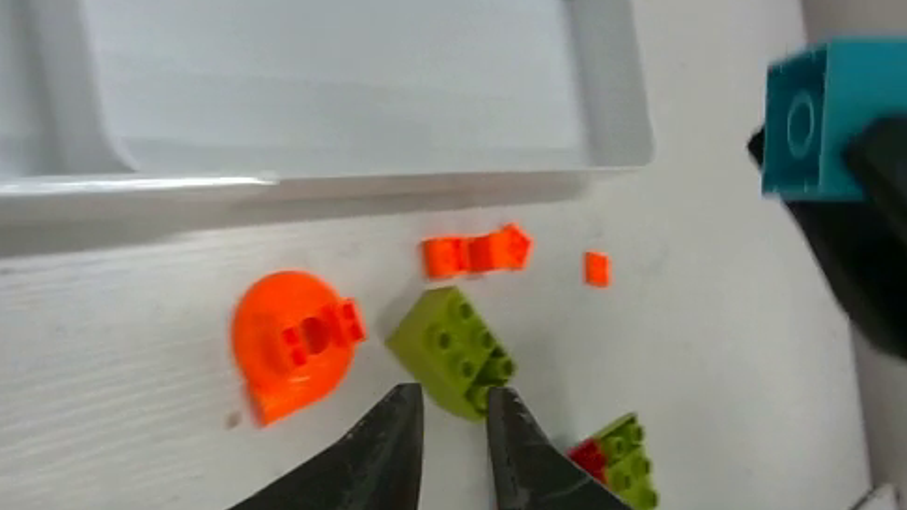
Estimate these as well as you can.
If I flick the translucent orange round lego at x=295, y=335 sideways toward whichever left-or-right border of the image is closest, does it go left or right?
Left.
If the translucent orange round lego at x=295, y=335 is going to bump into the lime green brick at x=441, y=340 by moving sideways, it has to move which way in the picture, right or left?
Right.
